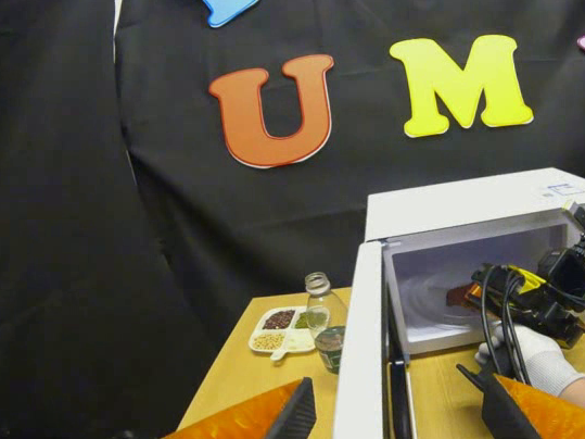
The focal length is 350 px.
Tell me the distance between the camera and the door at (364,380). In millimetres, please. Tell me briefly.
The door at (364,380) sits about 184 mm away.
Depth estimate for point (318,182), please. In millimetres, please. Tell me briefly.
About 817 mm.
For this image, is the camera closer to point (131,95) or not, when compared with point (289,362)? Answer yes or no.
No.
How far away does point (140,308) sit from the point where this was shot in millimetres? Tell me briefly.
I'd estimate 783 mm.
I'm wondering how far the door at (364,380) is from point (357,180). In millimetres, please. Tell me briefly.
It's about 667 mm.
